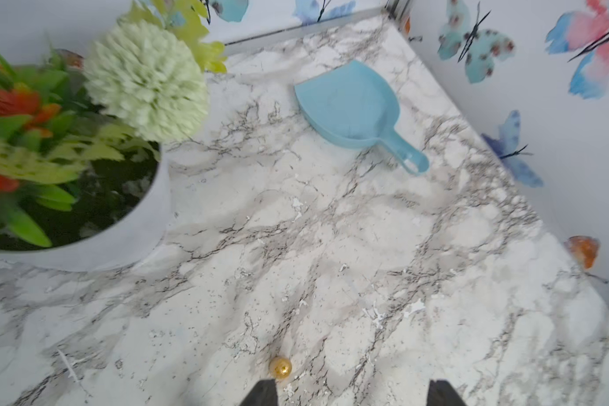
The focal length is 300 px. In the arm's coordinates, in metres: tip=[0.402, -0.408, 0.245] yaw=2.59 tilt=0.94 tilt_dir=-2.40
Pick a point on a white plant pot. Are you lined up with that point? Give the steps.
White plant pot: pixel (120, 245)
Spot straight below the gripper: (268, 374)
Error right in the picture ≈ -0.126 m
Error up in the picture ≈ 0.087 m
Picture right, in the arm's axes = (cos(yaw), sin(yaw)) = (cos(2.59), sin(2.59)) = (-0.852, 0.524)
Picture up, in the arm's axes = (-sin(yaw), cos(yaw)) = (-0.524, -0.852)
Move = error right × picture right + error up × picture up = -0.126 × (-0.852, 0.524) + 0.087 × (-0.524, -0.852) = (0.062, -0.140) m
New position = tip + move = (0.402, -0.408) + (0.062, -0.140) = (0.464, -0.548) m
Distance to move = √(0.062² + (-0.140)²) = 0.153 m
Lined up (within 0.02 m)? 0.153 ≥ 0.02, so no
